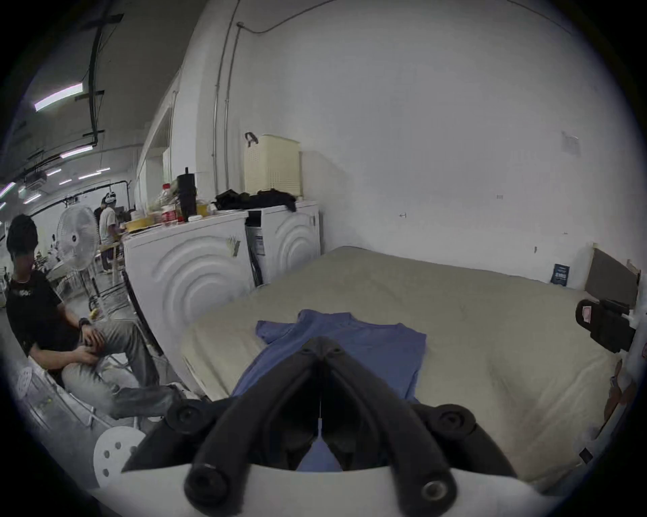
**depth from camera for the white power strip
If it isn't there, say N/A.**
N/A

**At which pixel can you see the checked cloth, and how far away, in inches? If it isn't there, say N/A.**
N/A

